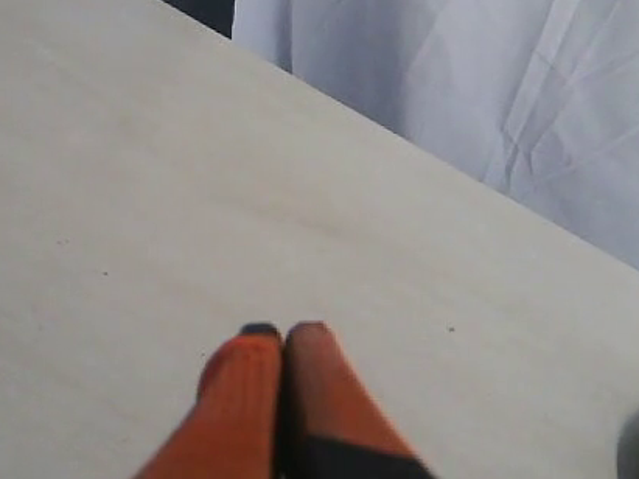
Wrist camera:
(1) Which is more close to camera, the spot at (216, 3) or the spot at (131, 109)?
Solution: The spot at (131, 109).
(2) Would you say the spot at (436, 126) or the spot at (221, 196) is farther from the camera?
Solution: The spot at (436, 126).
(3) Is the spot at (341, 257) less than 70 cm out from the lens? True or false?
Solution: True.
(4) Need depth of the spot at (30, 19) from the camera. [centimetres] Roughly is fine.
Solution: Approx. 52 cm.
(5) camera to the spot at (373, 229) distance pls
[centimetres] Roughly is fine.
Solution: Approx. 51 cm.
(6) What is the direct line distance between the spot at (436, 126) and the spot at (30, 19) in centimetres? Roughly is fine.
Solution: Approx. 42 cm.
